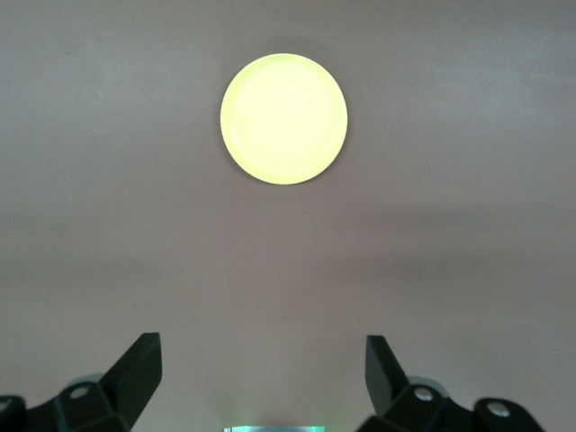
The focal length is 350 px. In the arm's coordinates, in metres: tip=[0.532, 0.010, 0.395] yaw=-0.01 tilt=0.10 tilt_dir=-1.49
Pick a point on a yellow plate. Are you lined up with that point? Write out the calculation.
Yellow plate: pixel (283, 112)
Where the gripper would land: (278, 202)
Gap right in the image ≈ 0.010 m
Gap up in the image ≈ 0.135 m
Image right, in the arm's axes = (cos(yaw), sin(yaw)) = (cos(-0.01), sin(-0.01)) = (1.000, -0.010)
Image up, in the arm's axes = (-sin(yaw), cos(yaw)) = (0.010, 1.000)
Move = gap right * image right + gap up * image up = 0.010 * (1.000, -0.010) + 0.135 * (0.010, 1.000) = (0.011, 0.135) m
New position = tip + move = (0.532, 0.010) + (0.011, 0.135) = (0.543, 0.145) m
Length of the move = sqrt(0.011^2 + 0.135^2) = 0.135 m
Lined up (within 0.02 m)? 0.135 >= 0.02, so no
